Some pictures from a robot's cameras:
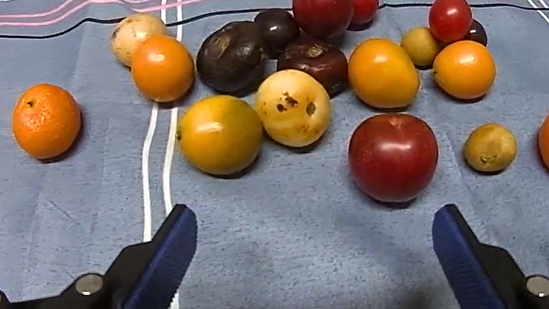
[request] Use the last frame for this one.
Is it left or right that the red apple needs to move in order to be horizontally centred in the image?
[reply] left
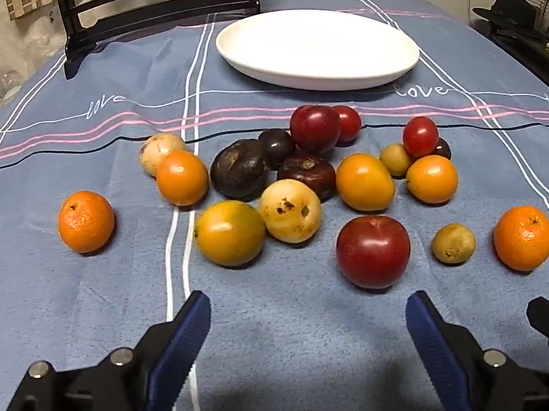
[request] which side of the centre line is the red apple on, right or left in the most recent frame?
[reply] right
